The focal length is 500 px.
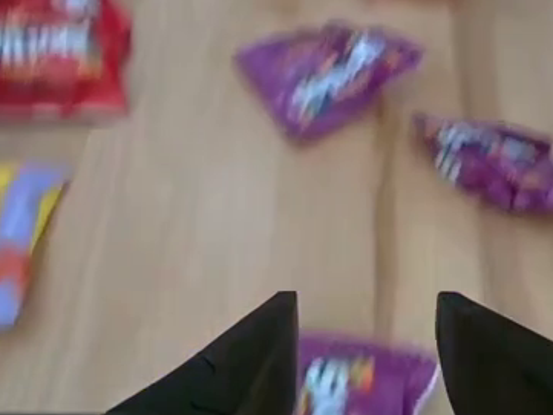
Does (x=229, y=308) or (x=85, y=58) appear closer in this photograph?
(x=229, y=308)

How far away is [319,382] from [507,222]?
0.395 ft

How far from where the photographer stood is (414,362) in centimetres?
18.4

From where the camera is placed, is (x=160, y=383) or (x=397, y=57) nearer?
(x=160, y=383)

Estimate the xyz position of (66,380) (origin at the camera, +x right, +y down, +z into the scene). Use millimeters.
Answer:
(-78, 65, 191)

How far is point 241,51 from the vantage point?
0.931 ft

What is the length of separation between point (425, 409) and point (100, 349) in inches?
5.00

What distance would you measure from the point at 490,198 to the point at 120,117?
187 mm

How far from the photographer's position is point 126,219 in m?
0.228

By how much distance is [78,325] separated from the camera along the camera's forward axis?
202mm

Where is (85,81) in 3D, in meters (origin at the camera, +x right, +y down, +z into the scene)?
(-0.093, -0.061, 0.257)

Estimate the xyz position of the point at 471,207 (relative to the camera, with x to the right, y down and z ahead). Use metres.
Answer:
(0.094, 0.000, 0.231)

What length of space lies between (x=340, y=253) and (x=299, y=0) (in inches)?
6.92

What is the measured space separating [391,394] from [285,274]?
6.6 cm

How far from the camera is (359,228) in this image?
0.738 ft

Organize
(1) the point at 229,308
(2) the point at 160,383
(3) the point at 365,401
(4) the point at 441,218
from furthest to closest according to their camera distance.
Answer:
(4) the point at 441,218 → (1) the point at 229,308 → (3) the point at 365,401 → (2) the point at 160,383

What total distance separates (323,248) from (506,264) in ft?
0.274

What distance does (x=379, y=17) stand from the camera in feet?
1.001

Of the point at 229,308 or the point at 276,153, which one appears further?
the point at 276,153

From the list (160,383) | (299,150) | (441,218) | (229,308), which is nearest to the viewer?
(160,383)

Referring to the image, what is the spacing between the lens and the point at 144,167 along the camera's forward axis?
243 millimetres

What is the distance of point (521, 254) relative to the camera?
0.218 meters

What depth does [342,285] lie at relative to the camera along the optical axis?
8.28 inches
